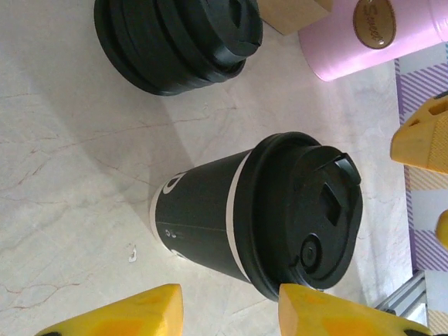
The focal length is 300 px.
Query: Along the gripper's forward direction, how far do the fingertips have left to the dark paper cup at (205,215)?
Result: 0.06 meters in the pointing direction.
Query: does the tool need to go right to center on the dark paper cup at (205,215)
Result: No.
